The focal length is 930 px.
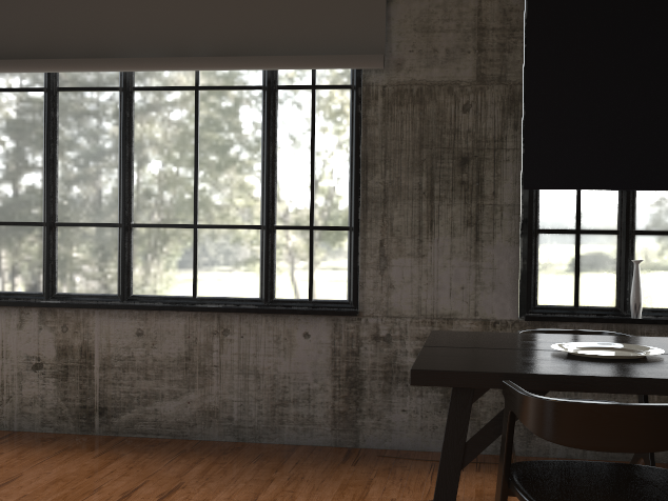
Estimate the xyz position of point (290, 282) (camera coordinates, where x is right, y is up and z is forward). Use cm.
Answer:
(-32, -24, 694)

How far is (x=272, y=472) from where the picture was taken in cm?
607

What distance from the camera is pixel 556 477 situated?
3.74 meters

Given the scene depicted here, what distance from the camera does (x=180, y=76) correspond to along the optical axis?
705cm

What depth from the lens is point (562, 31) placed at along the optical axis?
651 centimetres

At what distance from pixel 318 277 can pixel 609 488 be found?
11.8 feet

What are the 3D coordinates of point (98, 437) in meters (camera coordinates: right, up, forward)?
(-1.77, -1.40, 7.02)

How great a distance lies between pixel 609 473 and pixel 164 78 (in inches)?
182

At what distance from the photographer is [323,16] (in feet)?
22.1

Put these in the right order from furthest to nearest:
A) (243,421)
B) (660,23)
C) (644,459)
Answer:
(243,421)
(660,23)
(644,459)

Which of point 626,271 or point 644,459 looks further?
point 626,271

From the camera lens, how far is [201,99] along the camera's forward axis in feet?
23.0

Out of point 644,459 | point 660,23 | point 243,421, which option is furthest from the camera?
point 243,421

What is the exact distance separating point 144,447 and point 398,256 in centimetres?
228

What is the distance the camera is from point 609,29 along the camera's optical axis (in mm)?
6466

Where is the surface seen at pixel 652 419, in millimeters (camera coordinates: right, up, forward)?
(1096, -581, 3196)

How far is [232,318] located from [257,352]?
31 cm

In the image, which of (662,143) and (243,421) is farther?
(243,421)

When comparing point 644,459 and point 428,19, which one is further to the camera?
point 428,19

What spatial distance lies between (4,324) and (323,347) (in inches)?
98.1

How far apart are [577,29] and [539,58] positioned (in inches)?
12.6

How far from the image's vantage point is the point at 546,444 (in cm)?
656

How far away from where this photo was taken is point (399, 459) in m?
6.45
